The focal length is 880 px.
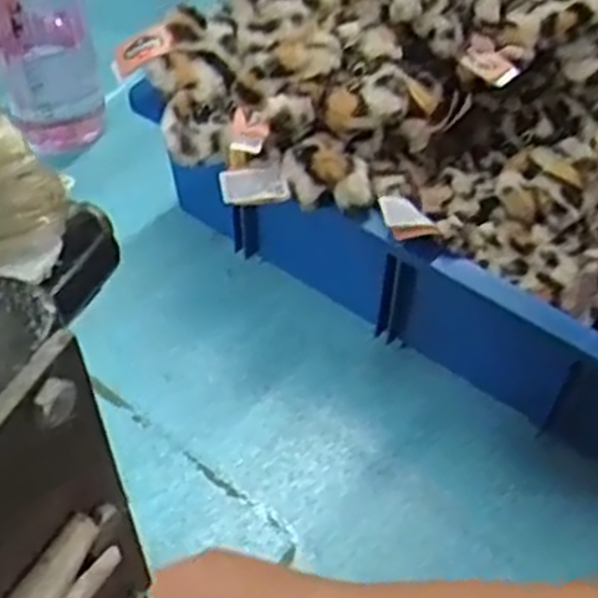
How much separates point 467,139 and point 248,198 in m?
0.20

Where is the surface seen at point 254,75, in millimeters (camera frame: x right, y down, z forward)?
(-29, -141, 569)

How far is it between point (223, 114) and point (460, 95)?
0.17 m

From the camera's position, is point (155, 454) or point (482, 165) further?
point (482, 165)

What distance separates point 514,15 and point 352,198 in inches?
9.05

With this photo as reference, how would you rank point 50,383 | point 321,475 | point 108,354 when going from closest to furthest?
point 50,383 < point 321,475 < point 108,354

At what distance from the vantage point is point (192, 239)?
0.70 metres

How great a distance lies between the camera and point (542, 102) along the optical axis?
0.65 meters

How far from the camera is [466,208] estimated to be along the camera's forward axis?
24.45 inches

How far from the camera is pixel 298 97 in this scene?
1.817 feet

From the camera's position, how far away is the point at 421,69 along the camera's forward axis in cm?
63.6

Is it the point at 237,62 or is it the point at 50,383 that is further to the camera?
the point at 237,62

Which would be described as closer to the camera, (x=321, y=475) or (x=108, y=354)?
(x=321, y=475)

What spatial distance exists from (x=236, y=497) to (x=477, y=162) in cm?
30.0

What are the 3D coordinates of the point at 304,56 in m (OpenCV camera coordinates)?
(0.003, -0.153, 0.569)

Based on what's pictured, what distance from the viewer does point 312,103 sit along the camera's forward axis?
568 mm

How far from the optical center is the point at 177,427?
22.65 inches

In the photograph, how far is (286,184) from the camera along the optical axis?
0.55 meters

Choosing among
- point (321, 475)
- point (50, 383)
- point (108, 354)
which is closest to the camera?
point (50, 383)

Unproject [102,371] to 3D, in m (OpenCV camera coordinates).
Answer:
(-0.136, 0.051, 0.603)

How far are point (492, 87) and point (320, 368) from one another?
23.3 centimetres

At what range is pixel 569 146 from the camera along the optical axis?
0.64 m

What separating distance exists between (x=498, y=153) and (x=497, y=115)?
0.089 ft
